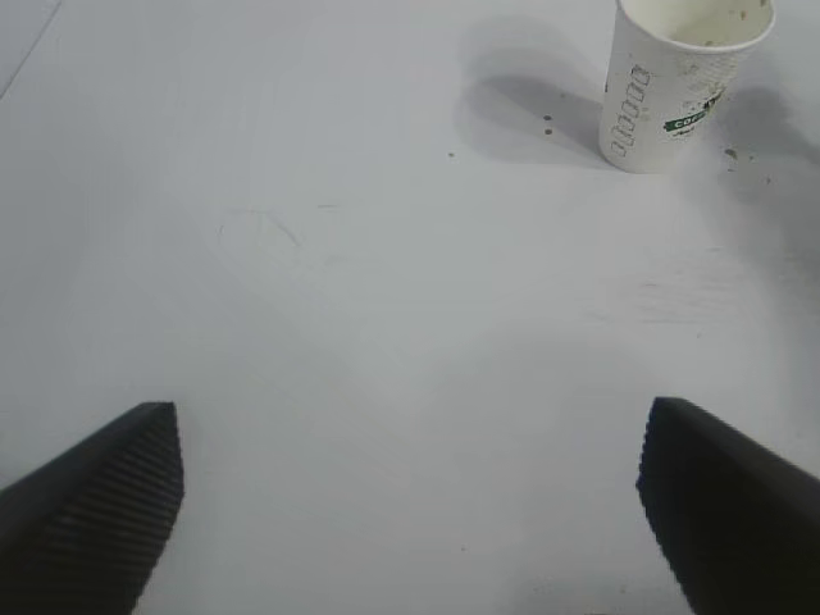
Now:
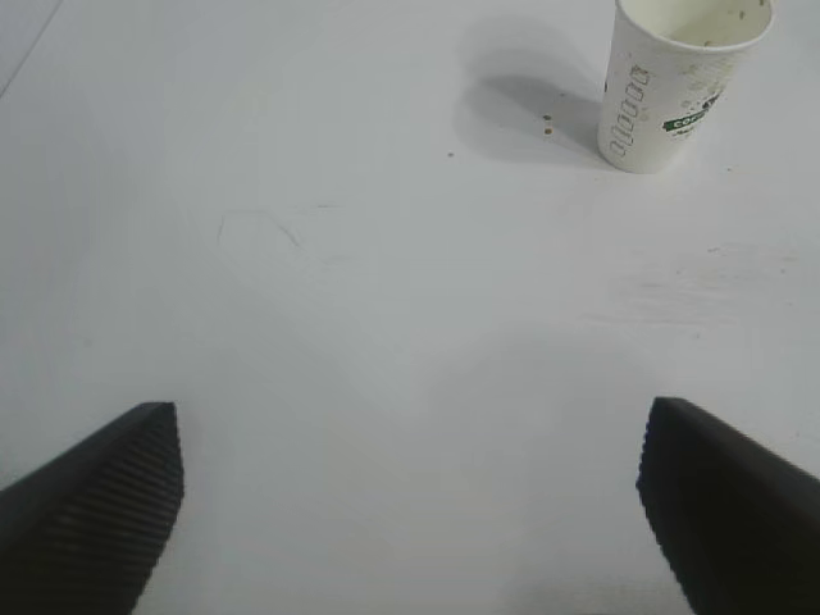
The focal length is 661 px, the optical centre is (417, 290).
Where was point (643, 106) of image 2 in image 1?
[644, 107]
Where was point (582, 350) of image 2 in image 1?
[582, 351]
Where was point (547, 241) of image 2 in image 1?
[548, 241]
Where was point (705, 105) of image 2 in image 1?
[706, 105]
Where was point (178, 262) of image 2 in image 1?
[178, 262]
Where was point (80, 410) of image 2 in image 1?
[79, 410]
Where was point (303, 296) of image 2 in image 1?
[303, 296]
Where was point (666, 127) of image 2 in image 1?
[667, 127]
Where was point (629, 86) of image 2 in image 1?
[630, 86]
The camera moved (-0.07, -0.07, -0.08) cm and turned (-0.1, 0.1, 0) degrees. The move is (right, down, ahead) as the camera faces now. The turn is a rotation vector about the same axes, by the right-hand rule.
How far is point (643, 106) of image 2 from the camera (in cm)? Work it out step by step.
Same point in image 1: (644, 107)
Lens distortion: small
With the camera's turn undone = (644, 107) rotated by (0.1, -0.1, 0) degrees = (643, 106)
Shift in x = 643 - 643 = 0 px, too small to triangulate
Depth by eye ≈ 38.7 cm
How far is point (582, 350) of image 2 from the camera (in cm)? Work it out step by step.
Same point in image 1: (582, 351)
Lens distortion: small
With the camera's turn undone = (582, 351) rotated by (0.1, -0.1, 0) degrees = (581, 350)
Shift in x = 581 - 582 = -1 px, too small to triangulate
Depth by eye ≈ 37.2 cm
